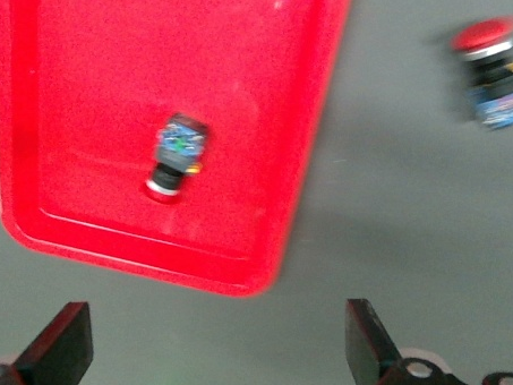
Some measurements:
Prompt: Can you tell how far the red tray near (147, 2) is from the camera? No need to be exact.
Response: 35 cm

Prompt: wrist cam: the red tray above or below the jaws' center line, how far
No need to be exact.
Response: 17 cm up

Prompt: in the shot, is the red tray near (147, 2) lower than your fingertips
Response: no

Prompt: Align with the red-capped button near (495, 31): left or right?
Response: right

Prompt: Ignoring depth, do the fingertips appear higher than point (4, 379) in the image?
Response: yes

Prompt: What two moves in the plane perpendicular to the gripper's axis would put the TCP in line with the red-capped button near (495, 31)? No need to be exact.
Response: 19 cm right and 14 cm up

